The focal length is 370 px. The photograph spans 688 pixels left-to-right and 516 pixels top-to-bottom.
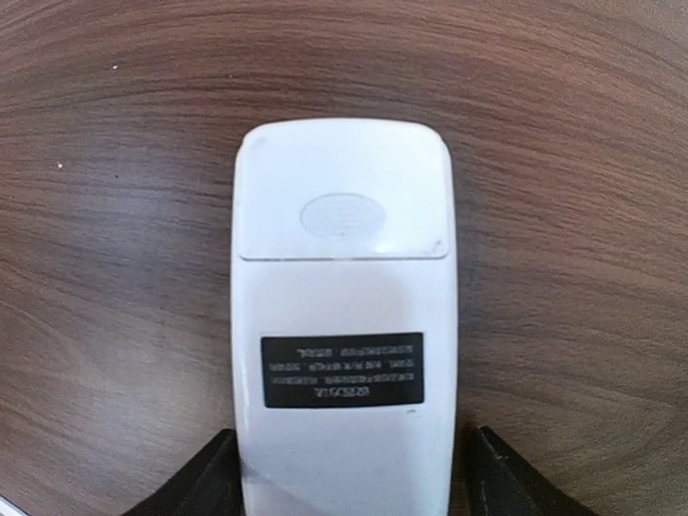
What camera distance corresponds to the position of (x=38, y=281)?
0.099 m

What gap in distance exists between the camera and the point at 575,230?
0.099 meters

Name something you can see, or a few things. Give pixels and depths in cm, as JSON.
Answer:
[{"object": "remote control", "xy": [342, 323], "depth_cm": 8.0}]

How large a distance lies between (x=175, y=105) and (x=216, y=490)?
0.371 ft

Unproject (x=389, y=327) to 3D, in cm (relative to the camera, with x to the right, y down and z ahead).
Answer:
(0.9, 1.6, 8.0)

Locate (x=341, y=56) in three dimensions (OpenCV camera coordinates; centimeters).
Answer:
(-0.3, -6.3, 10.4)

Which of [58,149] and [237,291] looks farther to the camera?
[58,149]

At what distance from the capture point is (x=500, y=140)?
0.102 meters

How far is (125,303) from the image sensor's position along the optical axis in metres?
0.098

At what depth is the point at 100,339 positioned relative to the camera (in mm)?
97

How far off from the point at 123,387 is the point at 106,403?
0.034ft

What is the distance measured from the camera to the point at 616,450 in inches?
3.62

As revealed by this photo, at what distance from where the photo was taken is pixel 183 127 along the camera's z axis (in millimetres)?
103

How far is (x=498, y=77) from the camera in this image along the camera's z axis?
10.4 centimetres

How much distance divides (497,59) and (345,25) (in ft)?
0.172

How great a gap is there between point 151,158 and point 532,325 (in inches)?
5.03

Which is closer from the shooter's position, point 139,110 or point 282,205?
point 282,205
